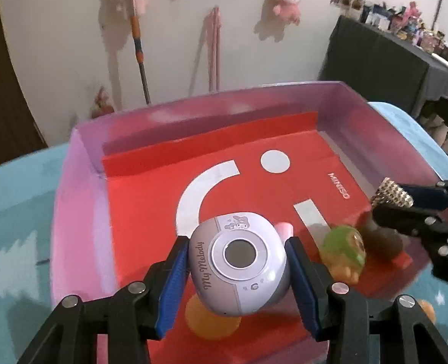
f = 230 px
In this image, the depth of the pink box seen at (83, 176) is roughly 185 mm.
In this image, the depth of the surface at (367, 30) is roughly 883 mm.
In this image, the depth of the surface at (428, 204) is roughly 125 mm.
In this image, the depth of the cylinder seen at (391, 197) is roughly 133 mm.
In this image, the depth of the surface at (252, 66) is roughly 1201 mm.
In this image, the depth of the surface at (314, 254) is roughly 183 mm.
